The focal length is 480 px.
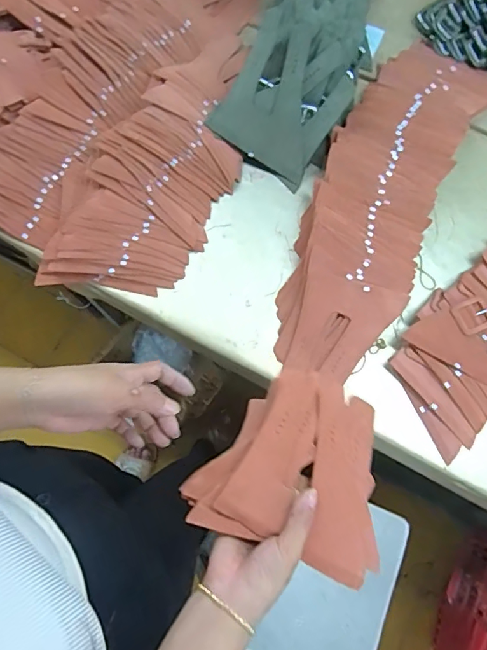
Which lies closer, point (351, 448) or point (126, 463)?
point (351, 448)

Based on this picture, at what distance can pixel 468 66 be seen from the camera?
76.2cm

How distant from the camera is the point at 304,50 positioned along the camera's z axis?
65.5 centimetres

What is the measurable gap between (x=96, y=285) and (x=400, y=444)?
1.569 feet

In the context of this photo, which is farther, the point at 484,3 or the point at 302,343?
the point at 484,3

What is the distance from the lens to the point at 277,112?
2.274 feet

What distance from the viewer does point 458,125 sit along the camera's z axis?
2.389ft

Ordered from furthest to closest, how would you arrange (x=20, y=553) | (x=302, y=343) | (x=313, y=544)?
(x=302, y=343) > (x=313, y=544) > (x=20, y=553)

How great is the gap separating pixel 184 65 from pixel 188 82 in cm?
3.2

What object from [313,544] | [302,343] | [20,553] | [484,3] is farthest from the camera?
[484,3]

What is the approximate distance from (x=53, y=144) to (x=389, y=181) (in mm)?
490

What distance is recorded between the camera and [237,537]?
1.490 ft

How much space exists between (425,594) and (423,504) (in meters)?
0.217

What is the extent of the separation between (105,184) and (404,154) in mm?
436

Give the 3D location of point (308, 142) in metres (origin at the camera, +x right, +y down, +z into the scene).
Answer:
(0.098, -0.279, 0.711)

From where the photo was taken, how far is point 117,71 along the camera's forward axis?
68.2cm

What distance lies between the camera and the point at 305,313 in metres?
0.665

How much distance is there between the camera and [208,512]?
458mm

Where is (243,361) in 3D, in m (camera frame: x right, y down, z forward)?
(0.000, 0.050, 0.682)

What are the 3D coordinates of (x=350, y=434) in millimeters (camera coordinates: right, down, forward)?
(107, 108, 486)

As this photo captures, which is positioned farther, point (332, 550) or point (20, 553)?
point (332, 550)

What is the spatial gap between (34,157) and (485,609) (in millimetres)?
1043

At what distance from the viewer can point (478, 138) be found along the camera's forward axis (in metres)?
0.749
